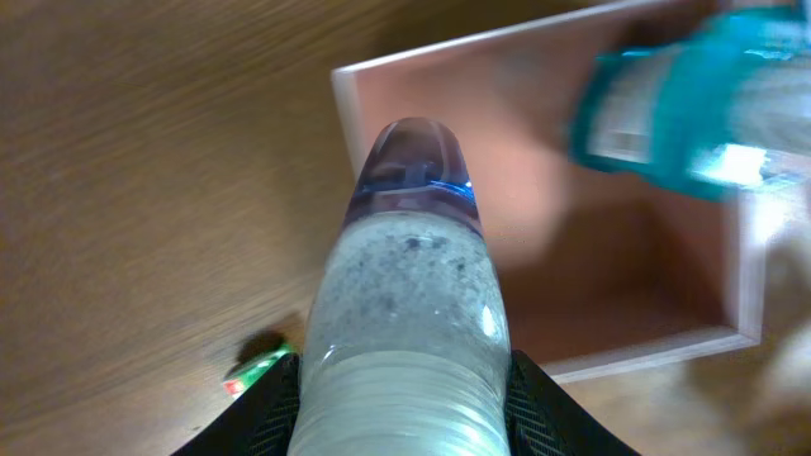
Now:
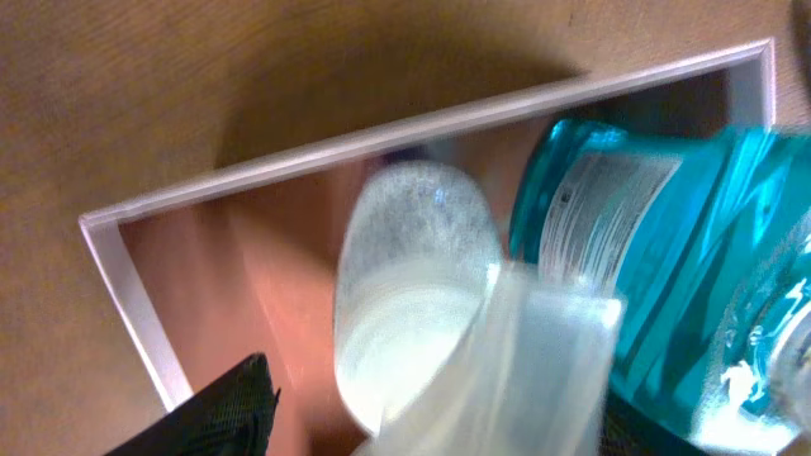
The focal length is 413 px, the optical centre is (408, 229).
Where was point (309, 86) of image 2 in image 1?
[433, 17]
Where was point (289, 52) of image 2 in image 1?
out of view
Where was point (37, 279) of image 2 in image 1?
[221, 150]
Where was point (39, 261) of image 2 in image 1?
[225, 136]
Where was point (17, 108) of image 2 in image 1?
[230, 21]
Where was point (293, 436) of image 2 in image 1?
hidden
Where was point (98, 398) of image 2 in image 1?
[248, 247]
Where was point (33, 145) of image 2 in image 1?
[235, 49]
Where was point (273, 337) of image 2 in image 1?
hidden
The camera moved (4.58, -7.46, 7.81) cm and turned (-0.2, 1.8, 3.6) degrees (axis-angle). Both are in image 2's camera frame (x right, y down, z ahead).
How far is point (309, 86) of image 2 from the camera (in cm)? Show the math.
In image 1: (433, 17)
Lens distortion: small
Without the rotation = (433, 17) rotated by (0.2, -1.8, -3.6) degrees = (407, 15)
Parallax in x = 407 − 309 = 98 px
Pixels from centre = 407 − 408 = -1 px
Depth = (focal length × move right − pixels from centre × move ahead) ÷ parallax = (413 × 4.58 − (-1) × 7.81) ÷ 98 = (1891.54 − (-7.81)) ÷ 98 = 1899.35 ÷ 98 = 19.4 cm
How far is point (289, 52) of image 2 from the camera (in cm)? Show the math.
In image 1: out of view, so can't triangulate
Depth ≈ 18.9 cm
